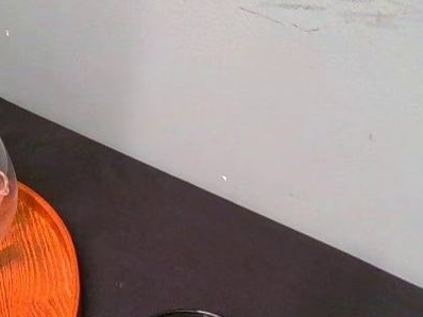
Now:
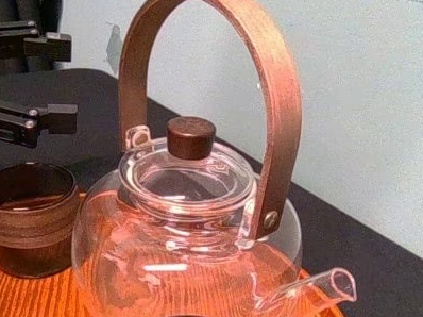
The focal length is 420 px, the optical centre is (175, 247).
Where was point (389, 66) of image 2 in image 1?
out of view
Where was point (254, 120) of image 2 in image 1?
[14, 68]
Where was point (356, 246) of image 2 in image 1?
[105, 169]
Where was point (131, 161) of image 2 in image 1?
out of view
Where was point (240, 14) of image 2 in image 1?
out of view
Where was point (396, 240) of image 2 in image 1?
[145, 160]
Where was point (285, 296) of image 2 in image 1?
out of view
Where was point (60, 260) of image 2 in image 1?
out of view
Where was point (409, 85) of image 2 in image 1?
[116, 16]
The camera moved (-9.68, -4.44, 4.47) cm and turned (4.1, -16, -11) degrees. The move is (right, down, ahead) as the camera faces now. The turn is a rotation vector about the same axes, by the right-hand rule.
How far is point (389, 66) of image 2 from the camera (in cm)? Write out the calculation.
Same point in image 1: out of view, so can't triangulate
Depth ~ 33.7 cm
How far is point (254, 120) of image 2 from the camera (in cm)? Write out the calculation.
Same point in image 1: (14, 68)
Lens distortion: small
Corrected for the turn = (14, 68) rotated by (-4.1, 16, 11) degrees = (171, 96)
Shift in x = 171 - 254 = -83 px
Pixels from centre = 171 - 175 = -4 px
Depth = (focal length * move right - pixels from centre * move ahead) / shift = (420 * (-9.68) - (-4) * 4.47) / (-83) = (-4065.6 - (-17.88)) / (-83) = -4047.72 / (-83) = 48.8 cm
